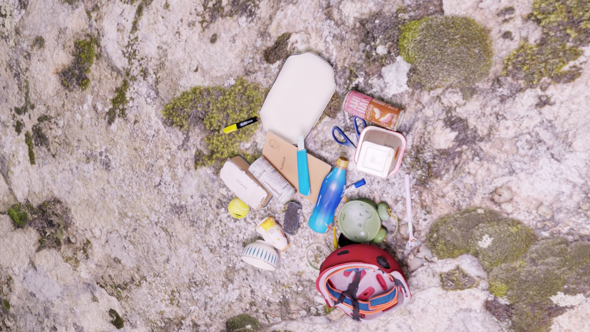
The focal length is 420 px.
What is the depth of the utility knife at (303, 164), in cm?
114.2
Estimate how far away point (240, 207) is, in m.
1.252
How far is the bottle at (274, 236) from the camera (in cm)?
125.3
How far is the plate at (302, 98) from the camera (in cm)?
114.3
